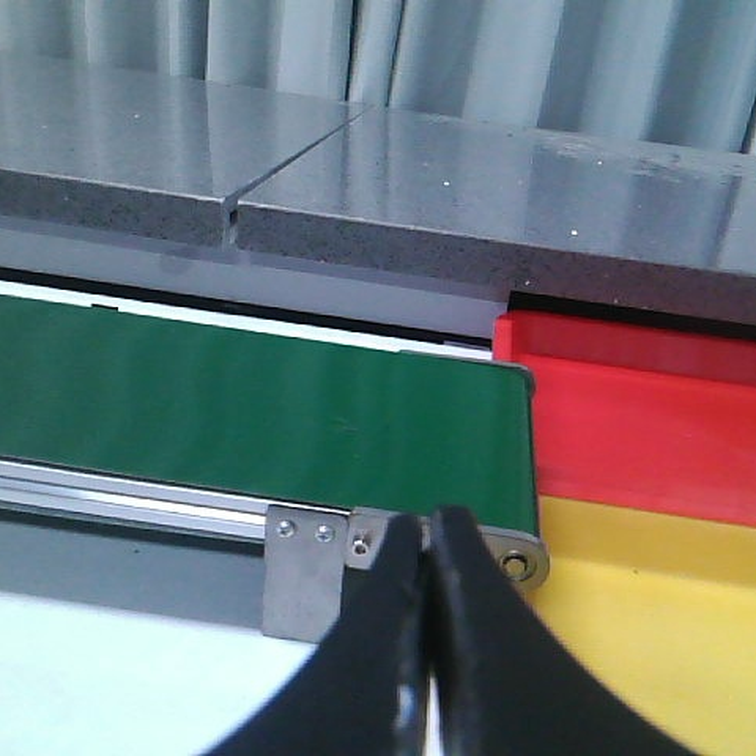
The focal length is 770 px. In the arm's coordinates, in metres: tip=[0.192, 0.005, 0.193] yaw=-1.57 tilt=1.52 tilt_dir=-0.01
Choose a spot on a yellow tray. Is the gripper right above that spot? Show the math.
Yellow tray: pixel (726, 646)
Spot straight below the gripper: below the picture
Error right in the picture ≈ 0.151 m
Error up in the picture ≈ 0.181 m
Picture right, in the arm's axes = (cos(yaw), sin(yaw)) = (cos(-1.57), sin(-1.57)) = (0.001, -1.000)
Picture up, in the arm's axes = (-sin(yaw), cos(yaw)) = (1.000, 0.001)
Move = error right × picture right + error up × picture up = 0.151 × (0.001, -1.000) + 0.181 × (1.000, 0.001) = (0.181, -0.151) m
Goal = tip + move = (0.192, 0.005) + (0.181, -0.151) = (0.373, -0.146) m
Length of the move = √(0.181² + (-0.151)²) = 0.236 m
Lined up (within 0.02 m)? 0.236 ≥ 0.02, so no
